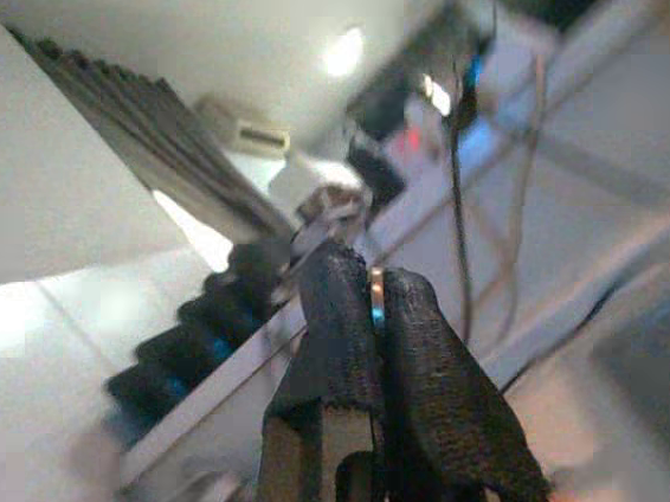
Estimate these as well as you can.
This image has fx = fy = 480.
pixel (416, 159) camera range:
58.7 centimeters.
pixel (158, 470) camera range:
72.1 centimeters.
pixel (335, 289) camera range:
8.5 centimeters.
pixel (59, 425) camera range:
73.1 centimeters.
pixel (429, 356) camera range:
6.8 centimeters.
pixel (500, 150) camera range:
50.9 centimeters.
